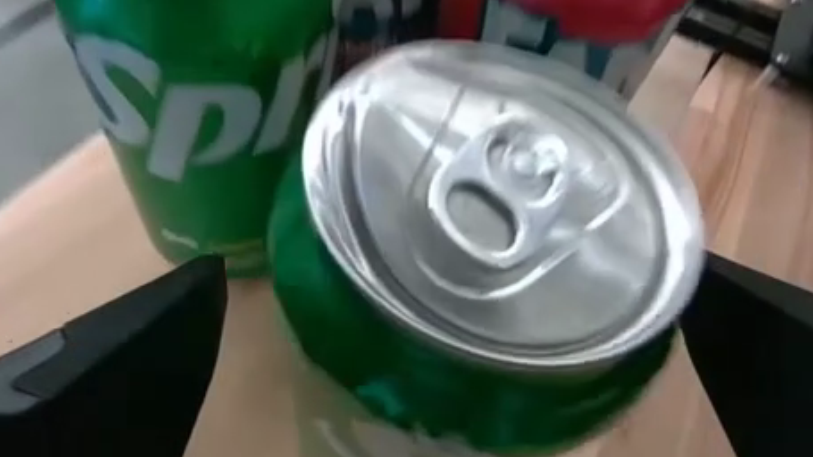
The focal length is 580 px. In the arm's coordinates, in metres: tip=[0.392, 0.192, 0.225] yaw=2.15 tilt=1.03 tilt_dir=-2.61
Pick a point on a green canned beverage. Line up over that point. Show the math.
Green canned beverage: pixel (483, 259)
Where the gripper would land: (441, 284)
Offset right in the picture ≈ 0.001 m
Offset up in the picture ≈ -0.014 m (measured in the arm's xy plane; from this camera angle, the point appears above the landing spot)
Picture right, in the arm's axes = (cos(yaw), sin(yaw)) = (cos(2.15), sin(2.15)) = (-0.547, 0.837)
Picture up, in the arm's axes = (-sin(yaw), cos(yaw)) = (-0.837, -0.547)
Move = offset right * picture right + offset up * picture up = 0.001 * (-0.547, 0.837) + (-0.014) * (-0.837, -0.547) = (0.011, 0.008) m
New position = tip + move = (0.392, 0.192) + (0.011, 0.008) = (0.403, 0.200) m
Length of the move = sqrt(0.011^2 + 0.008^2) = 0.014 m
Lined up to begin with (within 0.02 m)? 0.014 < 0.02, so yes
